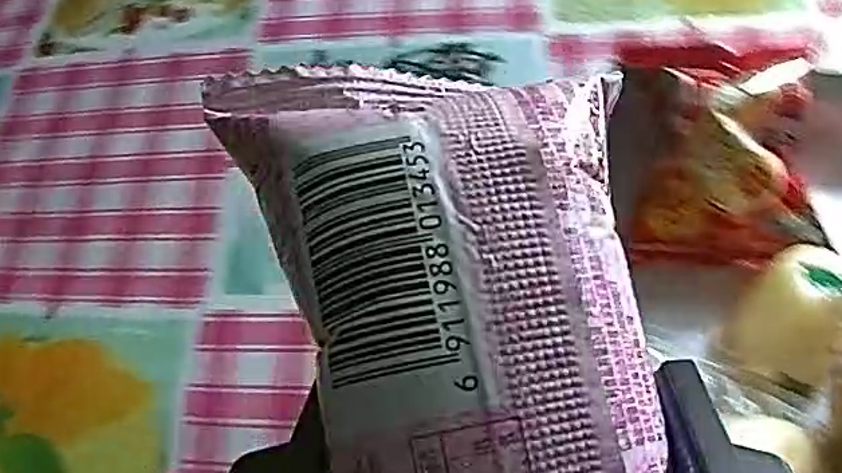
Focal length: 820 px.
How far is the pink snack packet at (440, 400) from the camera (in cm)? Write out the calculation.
Actual span ≈ 4.1 cm
Endpoints: (323, 420), (649, 367)
Apparent span = √((649 - 323)² + (420 - 367)²) = 330 px
Depth = focal length · actual span / apparent span = 820 · 4.1 / 330 = 10.2 cm
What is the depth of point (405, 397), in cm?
9.4
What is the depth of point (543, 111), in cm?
11.2
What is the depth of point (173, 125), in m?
0.32
